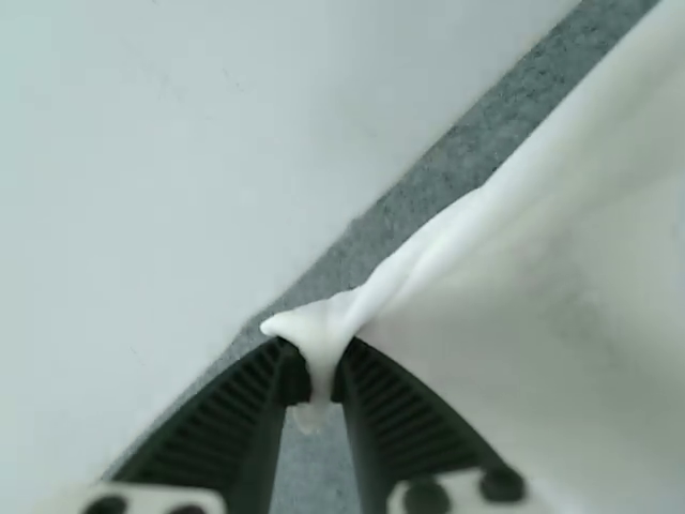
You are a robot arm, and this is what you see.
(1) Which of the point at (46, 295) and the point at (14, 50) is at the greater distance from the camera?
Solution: The point at (46, 295).
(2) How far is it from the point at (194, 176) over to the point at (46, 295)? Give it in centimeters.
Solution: Around 12.1 cm.
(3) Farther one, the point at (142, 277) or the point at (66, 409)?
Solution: The point at (66, 409).
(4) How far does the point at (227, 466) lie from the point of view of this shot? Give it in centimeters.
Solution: Around 8.6 cm.
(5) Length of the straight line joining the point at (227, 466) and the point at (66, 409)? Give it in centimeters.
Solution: Around 34.7 cm.
